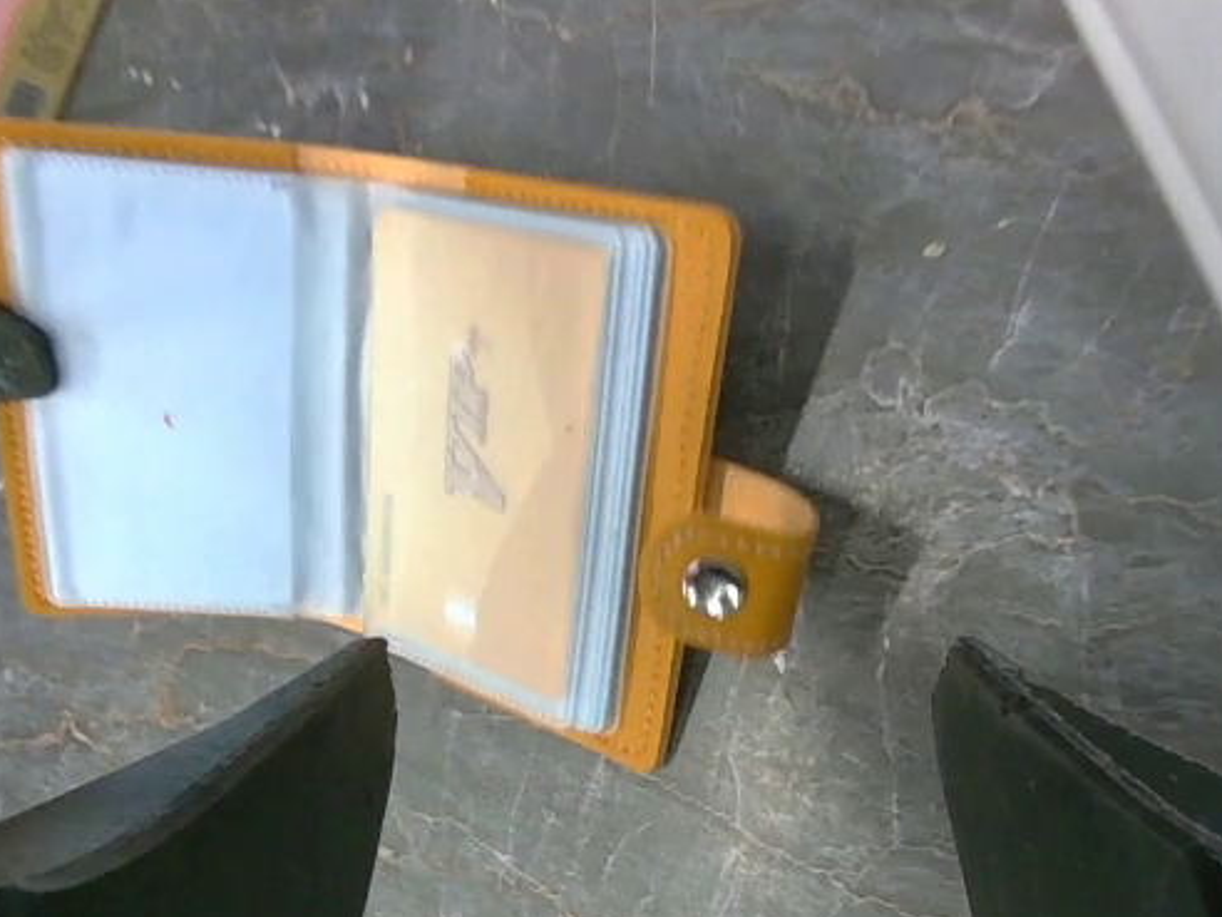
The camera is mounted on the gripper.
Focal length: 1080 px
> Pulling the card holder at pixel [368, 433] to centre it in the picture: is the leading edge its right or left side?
Right
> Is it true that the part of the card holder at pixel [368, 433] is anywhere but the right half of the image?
Yes
